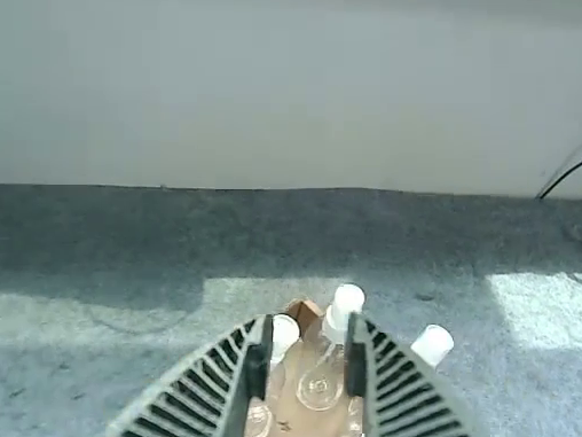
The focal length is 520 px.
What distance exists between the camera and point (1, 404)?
38.0 cm

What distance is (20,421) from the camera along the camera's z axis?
373mm

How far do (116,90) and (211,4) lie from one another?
0.375 ft

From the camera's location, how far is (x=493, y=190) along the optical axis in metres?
0.56

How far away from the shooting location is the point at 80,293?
44.4cm

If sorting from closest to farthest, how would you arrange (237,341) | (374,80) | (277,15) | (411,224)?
(237,341), (277,15), (374,80), (411,224)

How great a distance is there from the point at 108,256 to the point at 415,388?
0.42 meters

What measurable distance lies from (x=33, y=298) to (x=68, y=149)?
13.9 centimetres

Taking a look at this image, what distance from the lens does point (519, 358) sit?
17.48 inches

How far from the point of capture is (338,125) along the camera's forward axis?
1.577ft

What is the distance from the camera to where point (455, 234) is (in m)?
0.53

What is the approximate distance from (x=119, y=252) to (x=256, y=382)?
0.39 m

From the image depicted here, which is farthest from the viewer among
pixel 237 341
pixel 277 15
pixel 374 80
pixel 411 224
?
pixel 411 224

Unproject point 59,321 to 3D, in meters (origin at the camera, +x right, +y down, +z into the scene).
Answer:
(-0.186, 0.083, 0.425)

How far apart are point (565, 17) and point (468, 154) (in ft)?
0.50

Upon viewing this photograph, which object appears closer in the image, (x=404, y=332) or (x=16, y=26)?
(x=16, y=26)

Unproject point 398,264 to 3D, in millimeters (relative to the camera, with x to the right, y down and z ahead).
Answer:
(104, 45, 497)

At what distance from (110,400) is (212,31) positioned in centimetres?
28.7

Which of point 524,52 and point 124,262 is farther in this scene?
point 124,262

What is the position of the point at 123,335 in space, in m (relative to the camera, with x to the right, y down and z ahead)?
(-0.135, 0.094, 0.423)

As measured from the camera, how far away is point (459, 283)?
1.604ft

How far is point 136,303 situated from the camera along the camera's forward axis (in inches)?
17.42

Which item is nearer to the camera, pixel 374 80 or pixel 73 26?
pixel 73 26
